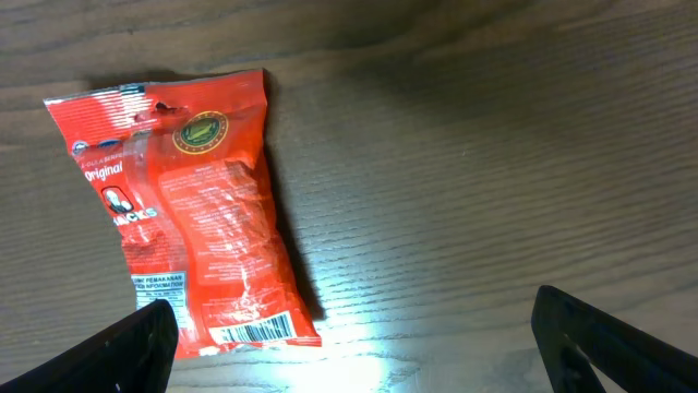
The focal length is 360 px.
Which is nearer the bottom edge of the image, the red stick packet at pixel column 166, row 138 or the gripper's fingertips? the gripper's fingertips
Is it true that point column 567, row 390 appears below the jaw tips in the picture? yes
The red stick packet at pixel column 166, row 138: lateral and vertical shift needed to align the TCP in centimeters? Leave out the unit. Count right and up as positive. -9.3, 2.2
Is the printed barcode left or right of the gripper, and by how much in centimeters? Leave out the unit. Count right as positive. -4.2
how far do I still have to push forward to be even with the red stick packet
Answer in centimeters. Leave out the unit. 10.5
